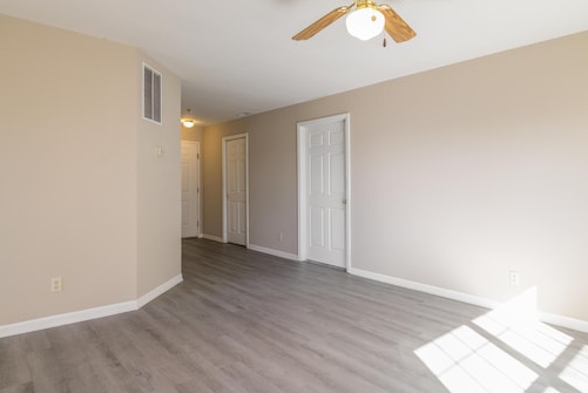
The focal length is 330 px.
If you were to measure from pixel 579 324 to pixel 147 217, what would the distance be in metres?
4.02

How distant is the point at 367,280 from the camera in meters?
4.21

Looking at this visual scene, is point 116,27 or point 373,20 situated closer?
point 373,20

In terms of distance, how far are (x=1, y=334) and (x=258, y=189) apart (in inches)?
151

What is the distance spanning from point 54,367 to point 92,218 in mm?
1208

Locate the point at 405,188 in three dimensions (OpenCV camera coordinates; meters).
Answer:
(1.33, -0.11, 3.89)

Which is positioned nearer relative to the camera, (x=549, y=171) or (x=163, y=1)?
(x=163, y=1)

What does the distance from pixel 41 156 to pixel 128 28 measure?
1294 millimetres

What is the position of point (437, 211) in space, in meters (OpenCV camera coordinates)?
(1.59, 0.16, 3.62)

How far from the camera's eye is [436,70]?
3.53m

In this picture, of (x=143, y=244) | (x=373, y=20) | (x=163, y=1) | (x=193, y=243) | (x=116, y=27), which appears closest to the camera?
(x=373, y=20)

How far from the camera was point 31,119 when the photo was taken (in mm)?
2710

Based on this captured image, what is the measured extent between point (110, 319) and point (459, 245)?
3.46 metres

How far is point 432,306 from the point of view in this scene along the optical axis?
10.9 feet

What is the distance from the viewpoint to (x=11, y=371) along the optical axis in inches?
88.6

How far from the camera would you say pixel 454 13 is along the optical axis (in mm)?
2329

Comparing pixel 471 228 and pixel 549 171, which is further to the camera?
pixel 471 228

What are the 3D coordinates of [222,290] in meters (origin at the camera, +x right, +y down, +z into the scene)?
(-0.82, 1.07, 3.87)

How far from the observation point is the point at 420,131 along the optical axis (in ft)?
12.2

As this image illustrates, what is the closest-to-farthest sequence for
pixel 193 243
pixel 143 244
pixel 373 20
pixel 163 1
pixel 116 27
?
pixel 373 20 < pixel 163 1 < pixel 116 27 < pixel 143 244 < pixel 193 243

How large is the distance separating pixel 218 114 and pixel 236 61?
2.68 metres

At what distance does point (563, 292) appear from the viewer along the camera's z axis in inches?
112

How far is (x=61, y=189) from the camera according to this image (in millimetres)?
2865
